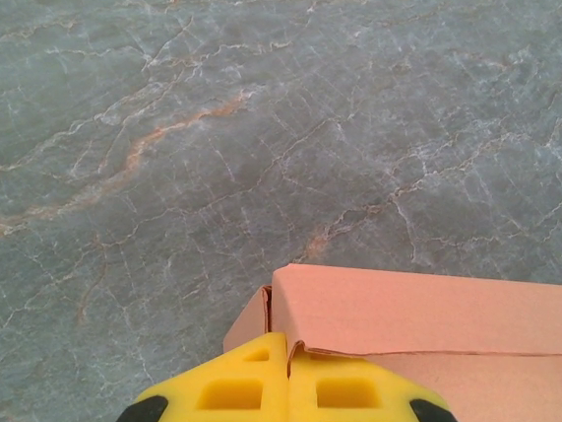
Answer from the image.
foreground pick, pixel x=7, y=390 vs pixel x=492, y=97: Pixel x=7, y=390
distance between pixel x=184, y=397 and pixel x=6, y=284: 16cm
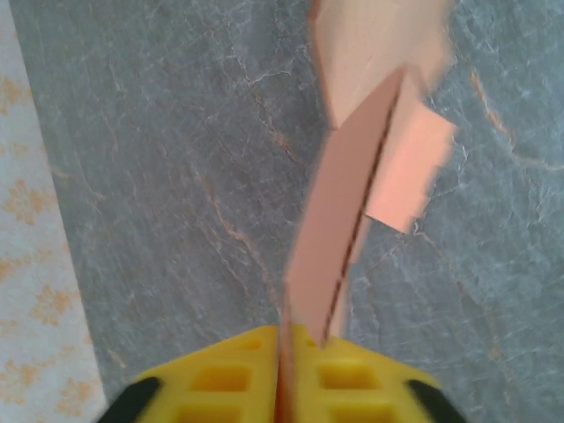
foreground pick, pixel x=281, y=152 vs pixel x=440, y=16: Pixel x=440, y=16
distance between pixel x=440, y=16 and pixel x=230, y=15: 19cm
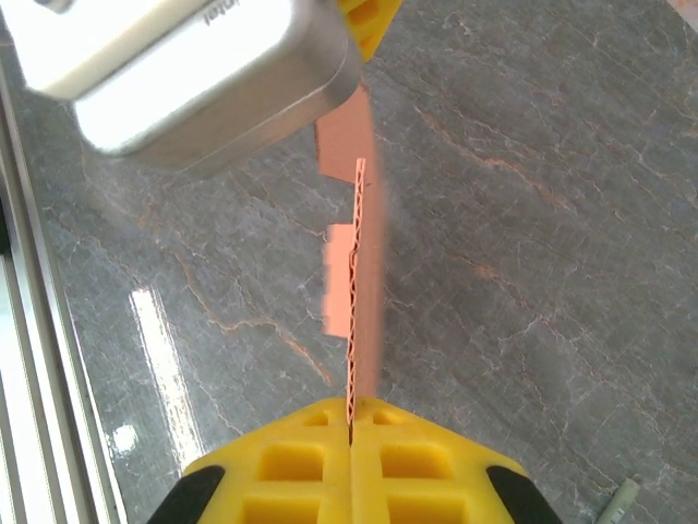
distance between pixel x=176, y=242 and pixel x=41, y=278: 13cm
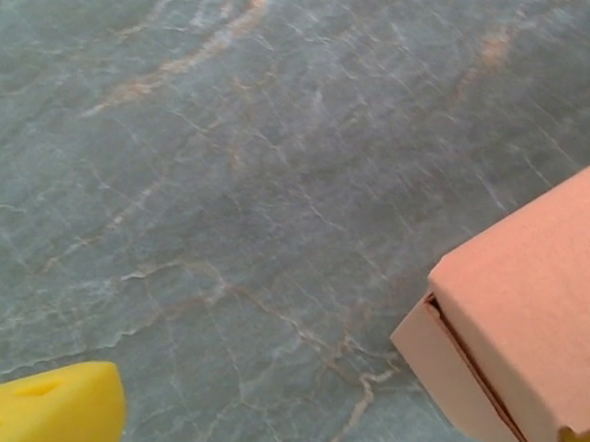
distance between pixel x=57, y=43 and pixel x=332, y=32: 13cm
